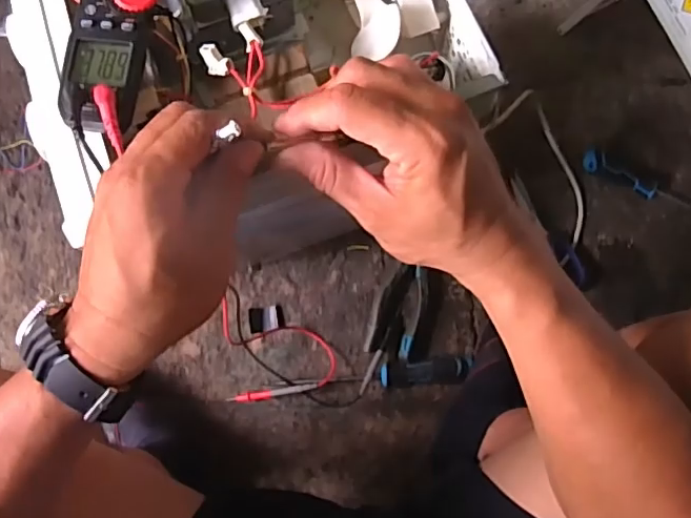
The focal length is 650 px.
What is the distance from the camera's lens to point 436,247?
32.8cm

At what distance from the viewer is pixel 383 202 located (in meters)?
0.324

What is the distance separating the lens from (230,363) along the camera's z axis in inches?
31.85

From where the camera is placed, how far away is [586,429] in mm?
335

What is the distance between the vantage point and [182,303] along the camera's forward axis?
29.7 cm

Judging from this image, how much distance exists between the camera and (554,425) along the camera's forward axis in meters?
0.348

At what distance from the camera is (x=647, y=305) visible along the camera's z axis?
0.821 m

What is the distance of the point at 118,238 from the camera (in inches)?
11.10

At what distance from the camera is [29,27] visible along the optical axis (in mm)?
375
